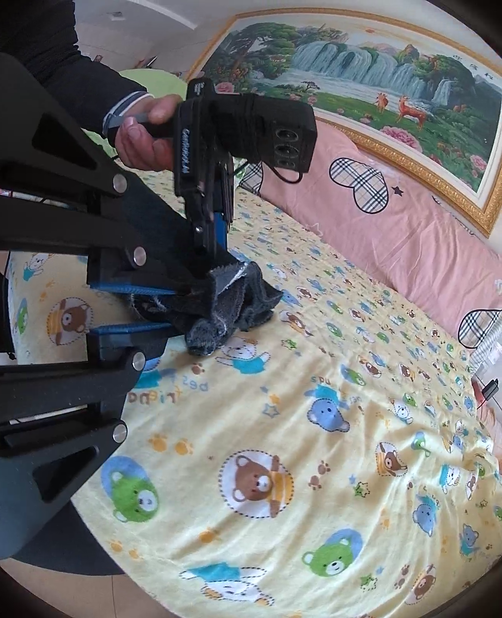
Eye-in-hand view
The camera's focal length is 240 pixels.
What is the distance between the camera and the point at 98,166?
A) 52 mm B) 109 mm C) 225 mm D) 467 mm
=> A)
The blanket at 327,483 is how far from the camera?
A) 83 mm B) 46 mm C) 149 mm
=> A)
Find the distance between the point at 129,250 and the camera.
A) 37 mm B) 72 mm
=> B)
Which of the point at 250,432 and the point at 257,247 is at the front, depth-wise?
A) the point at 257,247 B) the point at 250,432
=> B)
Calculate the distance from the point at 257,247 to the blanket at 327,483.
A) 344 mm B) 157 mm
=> A)
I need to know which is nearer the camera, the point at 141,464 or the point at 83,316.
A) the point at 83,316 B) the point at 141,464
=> B)
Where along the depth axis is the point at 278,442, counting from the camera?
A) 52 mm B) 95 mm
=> B)
